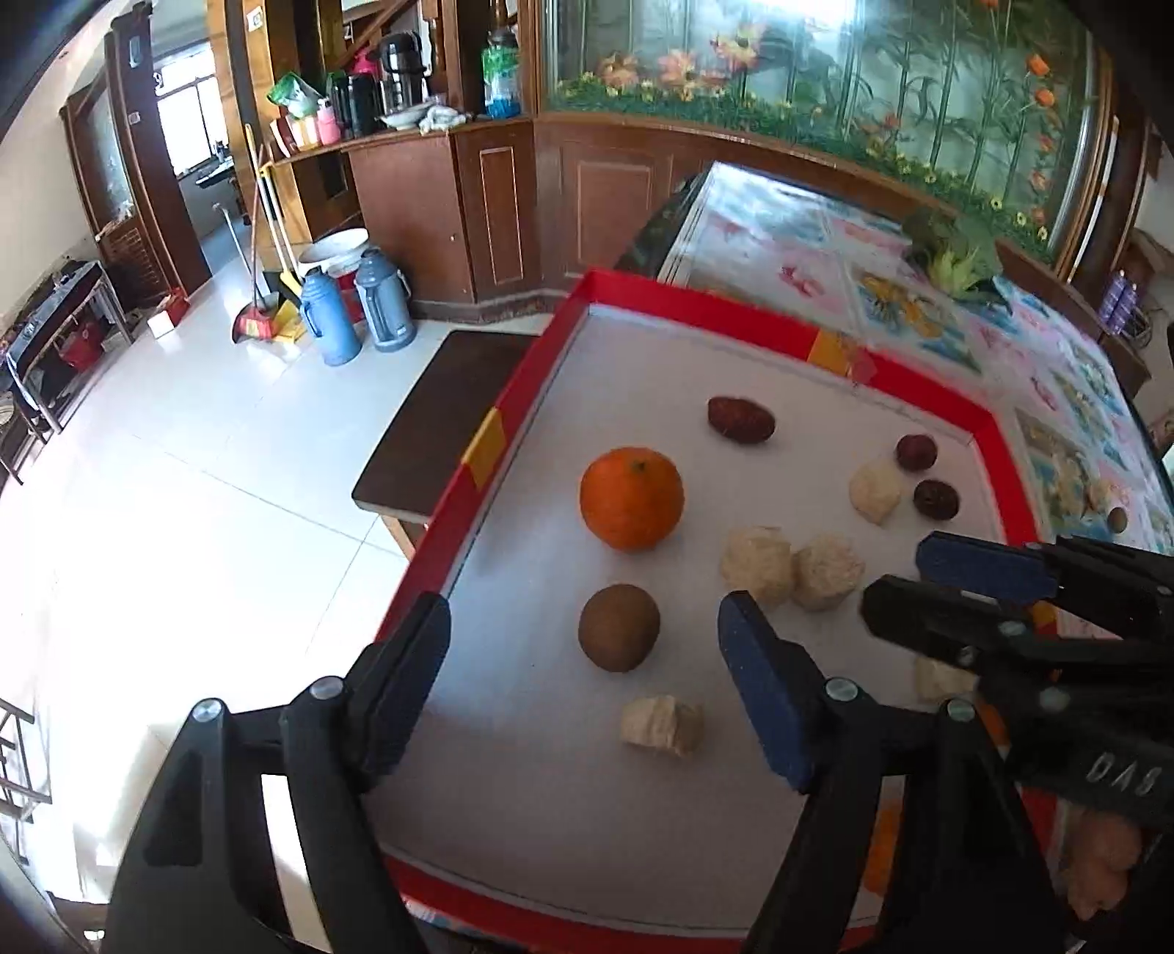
How far should the jaws open to grab the brown kiwi at (618,628)?

0.9 in.

I'd like the distance from the camera to the dark bench at (441,412).

22.7 in.

I want to know how far the orange at (632,497) is from the camera.

5.2 in.

Checking: how far is the brown kiwi at (618,628) from my camera right now?

4.7 in.

